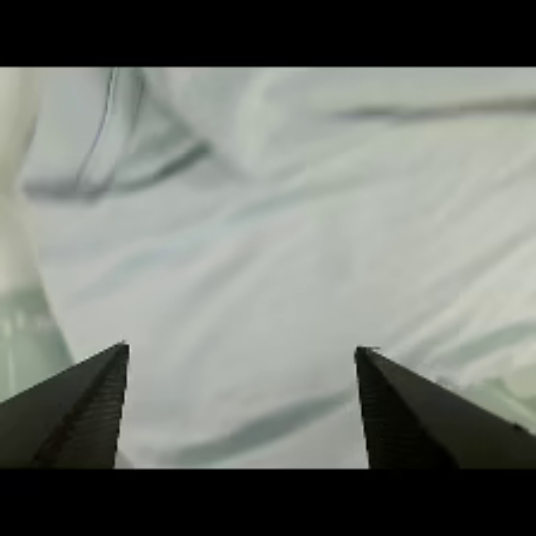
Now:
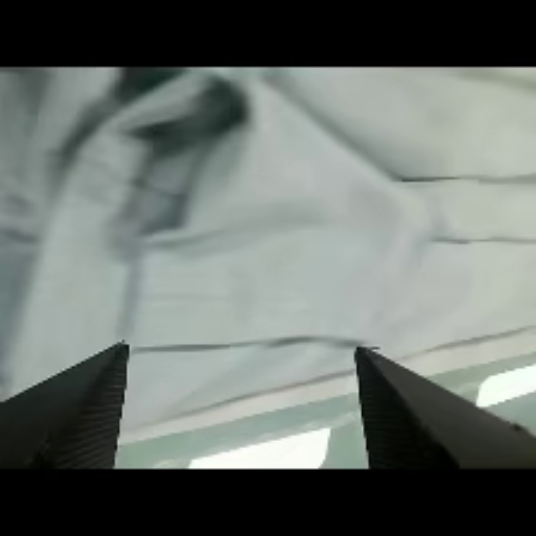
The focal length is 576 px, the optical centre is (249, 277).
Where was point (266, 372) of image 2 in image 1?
[411, 199]
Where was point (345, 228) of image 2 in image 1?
out of view
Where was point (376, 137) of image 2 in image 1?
out of view
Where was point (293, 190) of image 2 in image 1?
out of view
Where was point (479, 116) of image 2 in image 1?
out of view
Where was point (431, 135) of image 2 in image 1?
out of view
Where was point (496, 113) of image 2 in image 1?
out of view
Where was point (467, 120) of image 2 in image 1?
out of view
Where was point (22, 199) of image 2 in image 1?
out of view
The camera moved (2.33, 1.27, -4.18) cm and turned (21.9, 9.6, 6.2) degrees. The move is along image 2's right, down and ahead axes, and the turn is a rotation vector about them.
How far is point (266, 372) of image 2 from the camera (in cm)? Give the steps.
Same point in image 1: (411, 199)
Lens distortion: small
Corrected for the turn = (411, 199) rotated by (-21.9, -9.6, -6.2) degrees = (314, 410)
Parallax in x = 314 - 266 = 48 px
Pixels from centre = 314 - 249 = 65 px
Depth = (focal length * move right - pixels from centre * move ahead) / parallax = (576 * 2.33 - 65 * (-4.18)) / 48 = (1342.08 - (-271.7)) / 48 = 1613.78 / 48 = 33.6 cm
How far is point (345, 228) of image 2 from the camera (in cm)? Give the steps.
Same point in image 1: out of view, so can't triangulate
Estimated depth ≈ 35.0 cm
